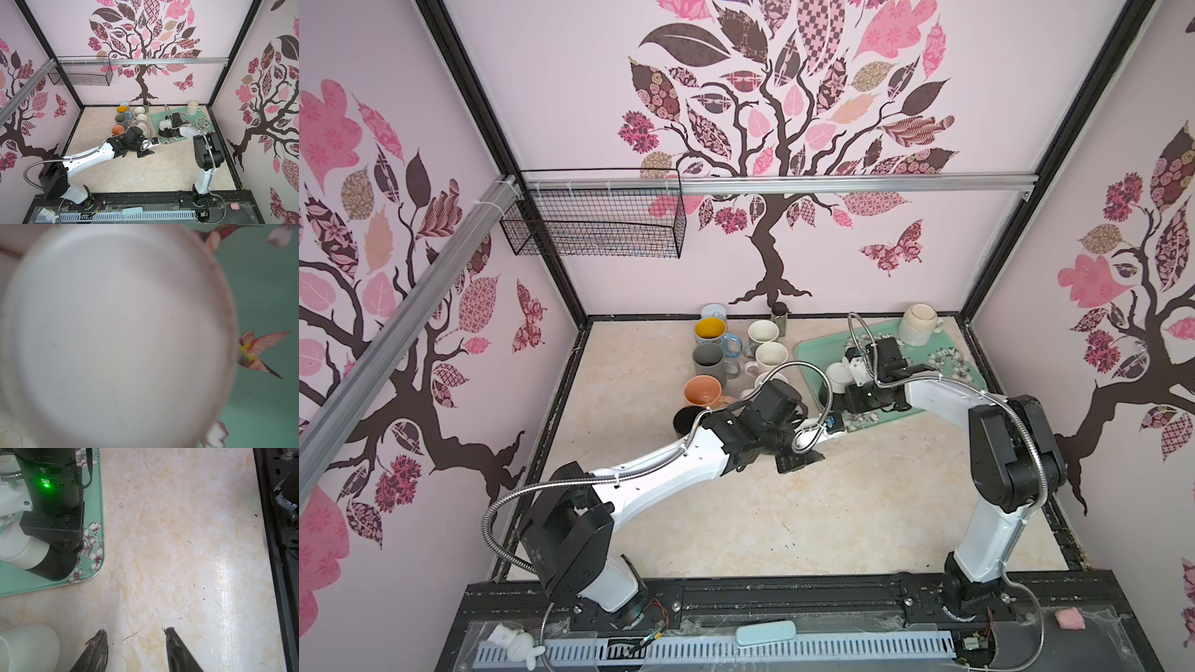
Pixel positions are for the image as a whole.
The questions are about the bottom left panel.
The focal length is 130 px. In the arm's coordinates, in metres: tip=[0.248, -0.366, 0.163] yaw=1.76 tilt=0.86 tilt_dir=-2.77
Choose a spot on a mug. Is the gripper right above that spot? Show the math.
Mug: at (21, 551)
Spot straight below the gripper: (150, 626)
Error right in the picture ~ -0.172 m
Error up in the picture ~ 0.097 m
Picture right, in the arm's axes = (cos(yaw), sin(yaw)) = (cos(1.76), sin(1.76)) = (-0.188, 0.982)
Picture up, in the arm's axes = (-sin(yaw), cos(yaw)) = (-0.982, -0.188)
Move = error right * picture right + error up * picture up = -0.172 * (-0.188, 0.982) + 0.097 * (-0.982, -0.188) = (-0.063, -0.187) m
Target = tip + move = (0.248, -0.366) + (-0.063, -0.187) = (0.185, -0.553) m
Length of the move = sqrt((-0.063)**2 + (-0.187)**2) = 0.197 m
Lined up (within 0.02 m)? 0.197 >= 0.02, so no
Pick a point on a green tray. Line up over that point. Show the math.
Green tray: at (2, 582)
Spot straight below the gripper: (150, 626)
Error right in the picture ~ -0.343 m
Error up in the picture ~ 0.087 m
Picture right, in the arm's axes = (cos(yaw), sin(yaw)) = (cos(1.76), sin(1.76)) = (-0.188, 0.982)
Picture up, in the arm's axes = (-sin(yaw), cos(yaw)) = (-0.982, -0.188)
Move = error right * picture right + error up * picture up = -0.343 * (-0.188, 0.982) + 0.087 * (-0.982, -0.188) = (-0.021, -0.353) m
Target = tip + move = (0.248, -0.366) + (-0.021, -0.353) = (0.227, -0.719) m
Length of the move = sqrt((-0.021)**2 + (-0.353)**2) = 0.354 m
Lined up before the move (within 0.02 m)? 0.354 >= 0.02, so no
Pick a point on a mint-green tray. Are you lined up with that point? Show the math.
Mint-green tray: at (23, 583)
Spot straight below the gripper: (150, 626)
Error right in the picture ~ -0.283 m
Error up in the picture ~ 0.082 m
Picture right, in the arm's axes = (cos(yaw), sin(yaw)) = (cos(1.76), sin(1.76)) = (-0.188, 0.982)
Picture up, in the arm's axes = (-sin(yaw), cos(yaw)) = (-0.982, -0.188)
Move = error right * picture right + error up * picture up = -0.283 * (-0.188, 0.982) + 0.082 * (-0.982, -0.188) = (-0.027, -0.293) m
Target = tip + move = (0.248, -0.366) + (-0.027, -0.293) = (0.221, -0.659) m
Length of the move = sqrt((-0.027)**2 + (-0.293)**2) = 0.294 m
Lined up (within 0.02 m)? 0.294 >= 0.02, so no
